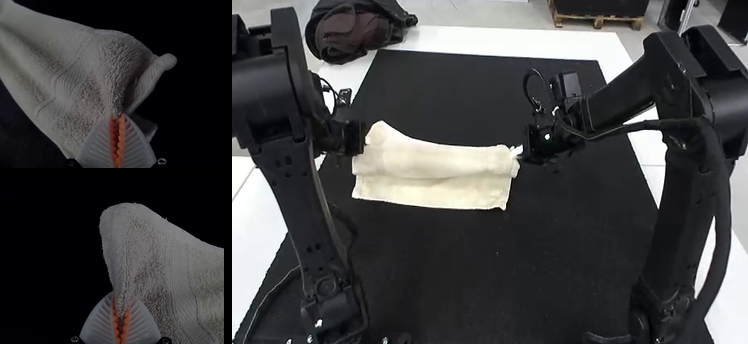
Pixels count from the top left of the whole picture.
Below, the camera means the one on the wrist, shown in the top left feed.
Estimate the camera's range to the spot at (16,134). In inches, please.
11.4 inches
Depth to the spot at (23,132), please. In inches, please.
11.0 inches
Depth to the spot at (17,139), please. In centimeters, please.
28.4 centimeters
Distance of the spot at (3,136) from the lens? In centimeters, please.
30.9 centimeters
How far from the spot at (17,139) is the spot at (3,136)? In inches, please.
2.1 inches
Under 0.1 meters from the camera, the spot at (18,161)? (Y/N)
N
